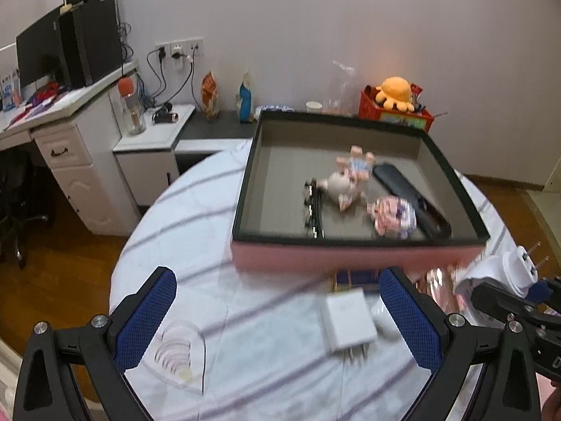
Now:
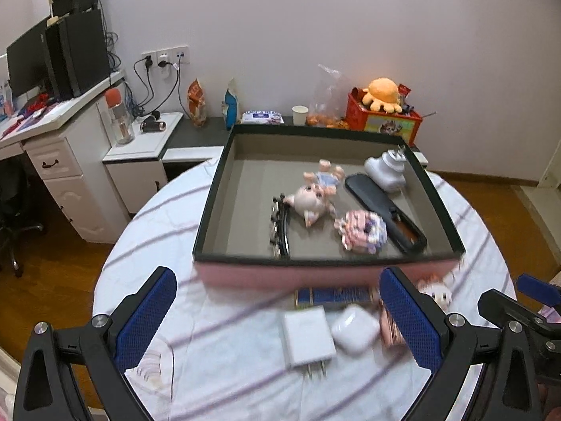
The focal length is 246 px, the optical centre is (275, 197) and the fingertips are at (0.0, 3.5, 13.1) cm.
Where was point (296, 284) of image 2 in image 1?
[334, 266]
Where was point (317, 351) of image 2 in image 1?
[358, 334]
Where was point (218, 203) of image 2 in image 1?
[250, 186]
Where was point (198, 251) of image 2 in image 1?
[236, 230]
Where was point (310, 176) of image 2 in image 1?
[342, 161]
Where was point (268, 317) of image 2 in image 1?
[306, 301]
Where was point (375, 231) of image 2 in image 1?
[406, 217]
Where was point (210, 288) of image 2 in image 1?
[243, 272]
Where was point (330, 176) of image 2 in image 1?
[362, 162]
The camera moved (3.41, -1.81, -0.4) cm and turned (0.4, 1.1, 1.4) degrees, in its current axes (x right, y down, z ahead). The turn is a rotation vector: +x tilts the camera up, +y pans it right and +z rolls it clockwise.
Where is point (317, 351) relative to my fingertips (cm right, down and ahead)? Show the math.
In image 1: (358, 334)
Lens distortion: too large to triangulate
Depth ≈ 17.8 cm
Right of the camera ≈ 3.5 cm
Down from the camera ≈ 13.2 cm
From the fingertips = (right, down, depth) − fingertips = (3.5, 13.2, 17.8) − (0.0, 3.5, 13.1) = (3.5, 9.7, 4.7) cm
Between the fingers? no
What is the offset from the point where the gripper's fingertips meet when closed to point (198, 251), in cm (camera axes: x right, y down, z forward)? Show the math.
In image 1: (236, 230)
Lens distortion: too large to triangulate
Depth ≈ 21.2 cm
Right of the camera ≈ -7.1 cm
Down from the camera ≈ 4.9 cm
From the fingertips = (right, down, depth) − fingertips = (-7.1, 4.9, 21.2) − (0.0, 3.5, 13.1) = (-7.1, 1.4, 8.1) cm
Between the fingers? no
